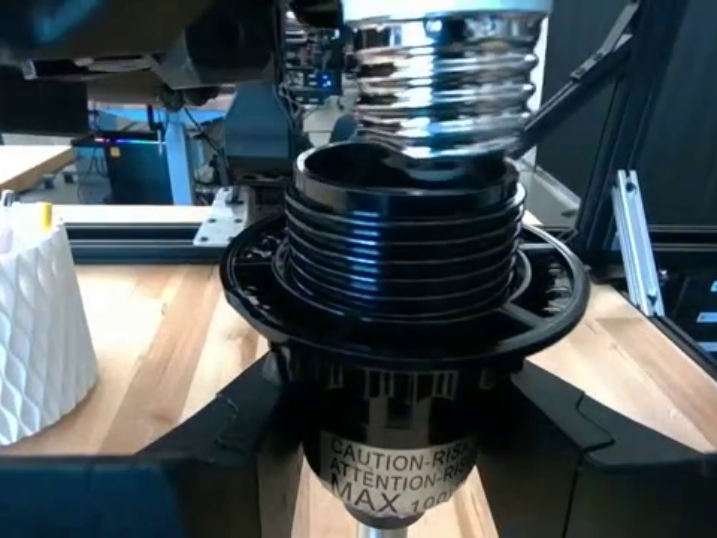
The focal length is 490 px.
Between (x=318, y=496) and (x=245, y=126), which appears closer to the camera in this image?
(x=318, y=496)

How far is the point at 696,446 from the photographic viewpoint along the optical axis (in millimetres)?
312

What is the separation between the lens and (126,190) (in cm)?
209.3

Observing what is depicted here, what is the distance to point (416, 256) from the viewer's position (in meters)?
0.068

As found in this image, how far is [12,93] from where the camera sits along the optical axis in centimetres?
18.0

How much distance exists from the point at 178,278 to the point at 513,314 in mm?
452

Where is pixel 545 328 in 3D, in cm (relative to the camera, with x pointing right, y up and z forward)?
(2.8, -0.9, 7.4)

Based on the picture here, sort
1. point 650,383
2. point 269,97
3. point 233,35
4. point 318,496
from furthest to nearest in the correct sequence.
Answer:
point 269,97, point 650,383, point 318,496, point 233,35

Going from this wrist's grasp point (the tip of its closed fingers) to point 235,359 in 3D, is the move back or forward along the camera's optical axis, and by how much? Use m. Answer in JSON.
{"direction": "forward", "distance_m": 0.263}

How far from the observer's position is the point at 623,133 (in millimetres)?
480

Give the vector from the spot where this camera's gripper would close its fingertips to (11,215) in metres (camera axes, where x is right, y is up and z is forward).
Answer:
(-0.233, 0.054, 0.197)

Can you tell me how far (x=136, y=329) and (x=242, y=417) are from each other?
14.90 inches

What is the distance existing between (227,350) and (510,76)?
1.152 feet

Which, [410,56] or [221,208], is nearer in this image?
[410,56]

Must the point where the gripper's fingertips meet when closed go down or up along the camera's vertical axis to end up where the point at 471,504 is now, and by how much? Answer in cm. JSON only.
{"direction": "down", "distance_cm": 11.1}

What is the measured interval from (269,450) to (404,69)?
5.2 centimetres

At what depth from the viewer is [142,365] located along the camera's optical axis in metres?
0.361

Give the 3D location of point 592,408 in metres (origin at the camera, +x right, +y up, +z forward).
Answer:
(0.034, -0.020, 0.071)

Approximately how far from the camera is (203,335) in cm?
39.7

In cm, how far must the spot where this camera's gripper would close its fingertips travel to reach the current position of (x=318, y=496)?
19.5

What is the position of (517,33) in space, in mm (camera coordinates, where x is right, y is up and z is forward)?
(21, 31, 64)

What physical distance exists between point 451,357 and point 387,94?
3.8cm

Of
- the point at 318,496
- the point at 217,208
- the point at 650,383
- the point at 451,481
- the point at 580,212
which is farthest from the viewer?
the point at 217,208

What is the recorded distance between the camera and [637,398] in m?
0.350

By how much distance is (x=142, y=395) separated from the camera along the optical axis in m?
0.333

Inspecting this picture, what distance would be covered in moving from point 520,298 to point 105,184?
7.631 ft

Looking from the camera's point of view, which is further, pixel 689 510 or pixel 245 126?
pixel 245 126
